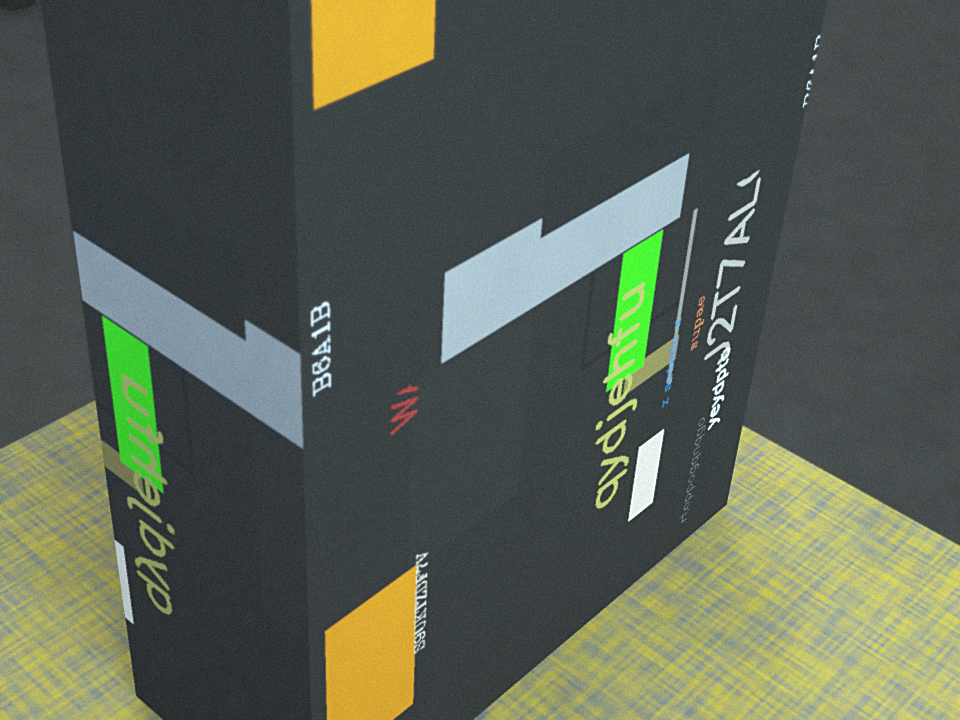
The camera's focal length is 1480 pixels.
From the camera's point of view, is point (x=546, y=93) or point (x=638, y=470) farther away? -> point (x=638, y=470)
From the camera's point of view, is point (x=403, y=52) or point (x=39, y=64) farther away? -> point (x=39, y=64)
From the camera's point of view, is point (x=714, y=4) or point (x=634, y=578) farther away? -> point (x=634, y=578)
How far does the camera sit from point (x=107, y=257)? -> 26cm
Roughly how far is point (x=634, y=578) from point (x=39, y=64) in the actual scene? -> 230cm
